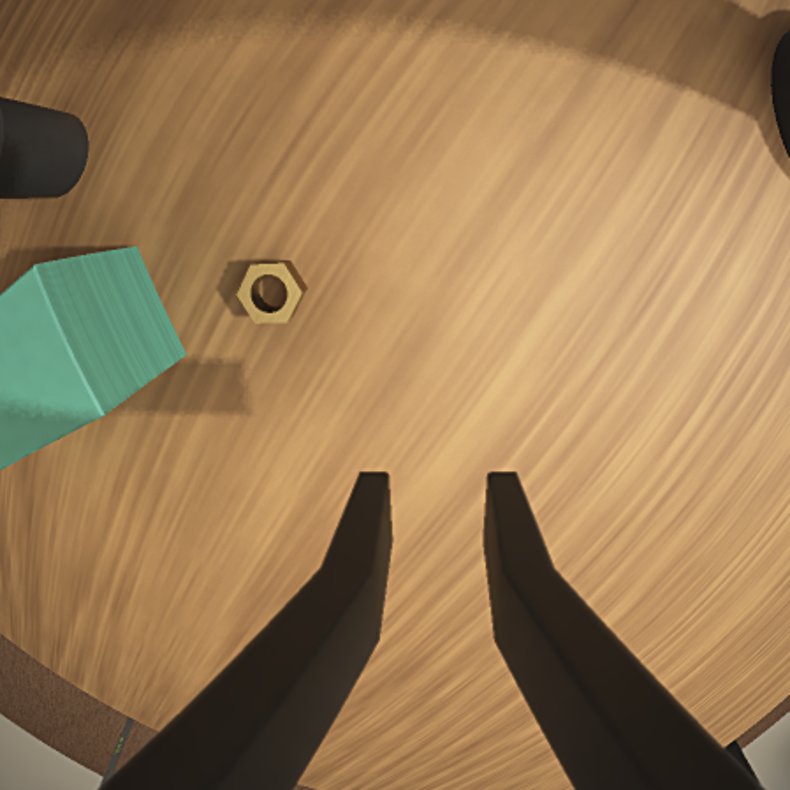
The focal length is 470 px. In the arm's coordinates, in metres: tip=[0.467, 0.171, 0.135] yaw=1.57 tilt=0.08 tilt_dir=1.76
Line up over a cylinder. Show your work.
Cylinder: at (13, 150)
Going straight down, the gripper lands at: (421, 392)
Gap right in the picture: about -0.125 m
Gap up in the picture: about 0.092 m
Picture right, in the arm's axes = (cos(yaw), sin(yaw)) = (cos(1.57), sin(1.57)) = (0.001, 1.000)
Picture up, in the arm's axes = (-sin(yaw), cos(yaw)) = (-1.000, 0.001)
Move = gap right * picture right + gap up * picture up = -0.125 * (0.001, 1.000) + 0.092 * (-1.000, 0.001) = (-0.092, -0.125) m
Target = tip + move = (0.467, 0.171) + (-0.092, -0.125) = (0.375, 0.046) m
Length of the move = sqrt((-0.092)^2 + (-0.125)^2) = 0.155 m
Lined up already (within 0.02 m)? 0.155 >= 0.02, so no
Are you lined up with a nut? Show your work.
Nut: at (257, 301)
Going straight down, the gripper lands at: (421, 392)
Gap right in the picture: about -0.054 m
Gap up in the picture: about 0.035 m
Picture right, in the arm's axes = (cos(yaw), sin(yaw)) = (cos(1.57), sin(1.57)) = (0.001, 1.000)
Picture up, in the arm's axes = (-sin(yaw), cos(yaw)) = (-1.000, 0.001)
Move = gap right * picture right + gap up * picture up = -0.054 * (0.001, 1.000) + 0.035 * (-1.000, 0.001) = (-0.035, -0.054) m
Target = tip + move = (0.467, 0.171) + (-0.035, -0.054) = (0.432, 0.117) m
Length of the move = sqrt((-0.035)^2 + (-0.054)^2) = 0.064 m
Lined up (within 0.02 m)? 0.064 >= 0.02, so no
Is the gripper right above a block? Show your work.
Block: at (43, 363)
Going straight down, the gripper lands at: (421, 392)
Gap right in the picture: about -0.104 m
Gap up in the picture: about 0.030 m
Picture right, in the arm's axes = (cos(yaw), sin(yaw)) = (cos(1.57), sin(1.57)) = (0.001, 1.000)
Picture up, in the arm's axes = (-sin(yaw), cos(yaw)) = (-1.000, 0.001)
Move = gap right * picture right + gap up * picture up = -0.104 * (0.001, 1.000) + 0.030 * (-1.000, 0.001) = (-0.030, -0.104) m
Target = tip + move = (0.467, 0.171) + (-0.030, -0.104) = (0.437, 0.067) m
Length of the move = sqrt((-0.030)^2 + (-0.104)^2) = 0.108 m
Lined up (within 0.02 m)? 0.108 >= 0.02, so no
